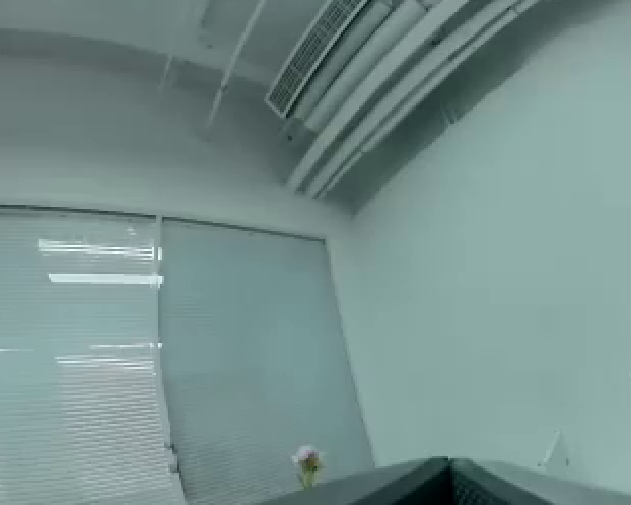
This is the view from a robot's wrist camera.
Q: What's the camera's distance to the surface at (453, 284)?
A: Looking through the camera, the surface at (453, 284) is about 1.47 m away.
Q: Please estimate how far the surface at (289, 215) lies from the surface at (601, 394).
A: The Euclidean distance from the surface at (289, 215) to the surface at (601, 394) measures 2.08 m.
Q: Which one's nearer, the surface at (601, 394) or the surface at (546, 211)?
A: In the comparison between the surface at (601, 394) and the surface at (546, 211), the closer to the camera is the surface at (601, 394).
